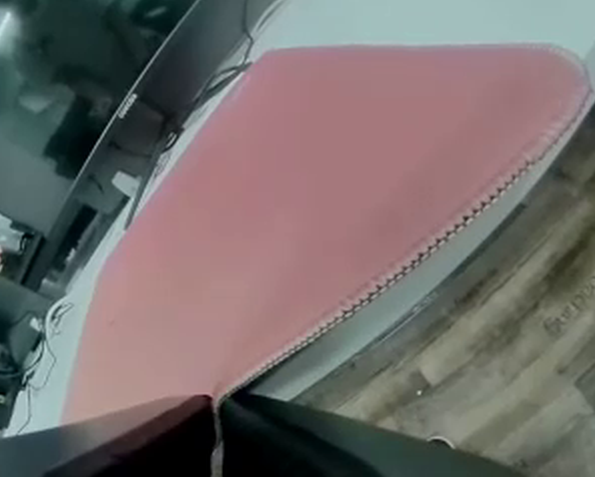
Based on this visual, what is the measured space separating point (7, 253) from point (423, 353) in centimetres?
156.3

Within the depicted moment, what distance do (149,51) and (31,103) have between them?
0.689 ft

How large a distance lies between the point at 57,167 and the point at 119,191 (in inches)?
7.37

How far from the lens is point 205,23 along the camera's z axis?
477 mm

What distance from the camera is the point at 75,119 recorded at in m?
0.38

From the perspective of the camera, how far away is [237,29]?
512 millimetres

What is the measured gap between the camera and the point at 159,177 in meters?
0.49

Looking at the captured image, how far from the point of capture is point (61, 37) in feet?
1.03

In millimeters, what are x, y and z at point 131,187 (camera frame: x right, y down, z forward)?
(-358, -116, 594)

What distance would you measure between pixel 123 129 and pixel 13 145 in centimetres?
20.1

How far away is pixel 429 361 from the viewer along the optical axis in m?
0.79

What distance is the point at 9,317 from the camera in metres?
0.63

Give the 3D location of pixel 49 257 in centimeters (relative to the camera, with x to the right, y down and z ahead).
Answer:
(-96.7, 7.4, 94.2)

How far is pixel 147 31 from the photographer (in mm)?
366

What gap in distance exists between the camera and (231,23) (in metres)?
0.50

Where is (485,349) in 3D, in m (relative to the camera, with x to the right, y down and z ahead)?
(0.480, 0.267, 0.719)

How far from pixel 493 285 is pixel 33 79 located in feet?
3.56

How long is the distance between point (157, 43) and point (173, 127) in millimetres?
162
